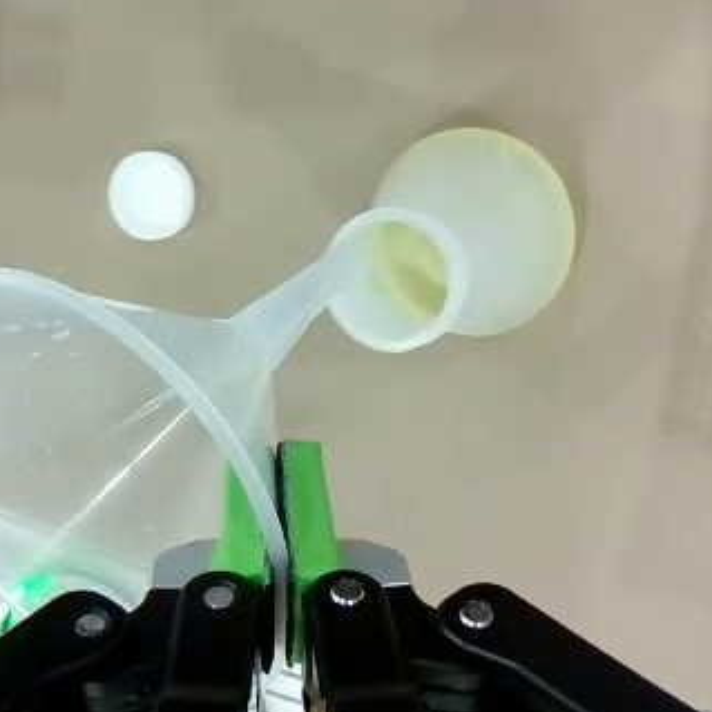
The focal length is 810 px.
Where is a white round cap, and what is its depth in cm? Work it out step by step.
Pixel: (150, 184)
Opposite edges: (152, 152), (152, 239)
Apparent size = 239 - 152 = 87 px
Physical size ≈ 5.2 cm
Distance from the camera = focal length * physical size / apparent size = 810 * 5.2 / 87 = 48.4 cm
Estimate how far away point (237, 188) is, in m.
0.46
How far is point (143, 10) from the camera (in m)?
0.47
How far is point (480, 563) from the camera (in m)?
0.43
